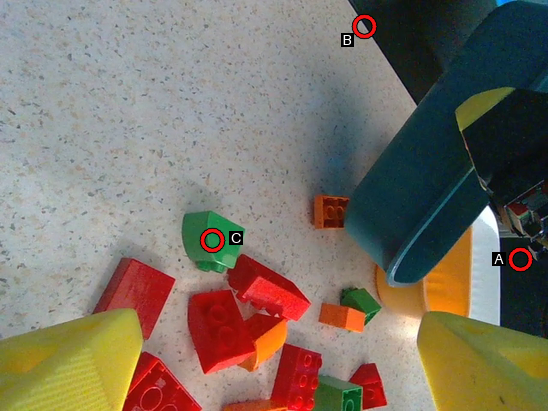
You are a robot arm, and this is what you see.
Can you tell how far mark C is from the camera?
211 millimetres.

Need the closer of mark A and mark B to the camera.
Mark B.

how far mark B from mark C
393 millimetres.

